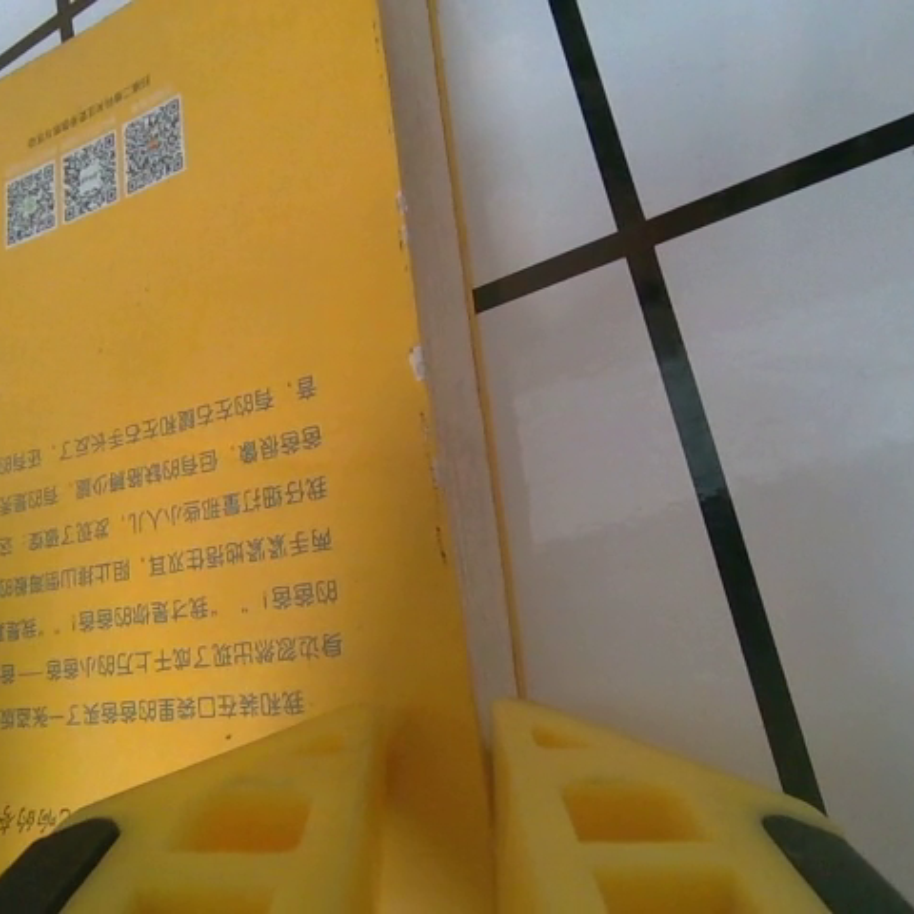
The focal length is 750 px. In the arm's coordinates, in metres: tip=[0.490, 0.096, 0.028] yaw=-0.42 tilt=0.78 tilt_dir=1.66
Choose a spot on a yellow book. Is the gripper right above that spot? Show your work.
Yellow book: at (157, 347)
Going straight down, the gripper lands at: (436, 742)
Gap right in the picture ≈ -0.046 m
Gap up in the picture ≈ 0.058 m
Picture right, in the arm's axes = (cos(yaw), sin(yaw)) = (cos(-0.42), sin(-0.42)) = (0.913, -0.408)
Picture up, in the arm's axes = (-sin(yaw), cos(yaw)) = (0.408, 0.913)
Move = gap right · picture right + gap up · picture up = -0.046 · (0.913, -0.408) + 0.058 · (0.408, 0.913) = (-0.018, 0.072) m
New position = tip + move = (0.490, 0.096) + (-0.018, 0.072) = (0.472, 0.168) m
Length of the move = √((-0.018)² + 0.072²) = 0.074 m
Lined up (within 0.02 m)? 0.074 ≥ 0.02, so no
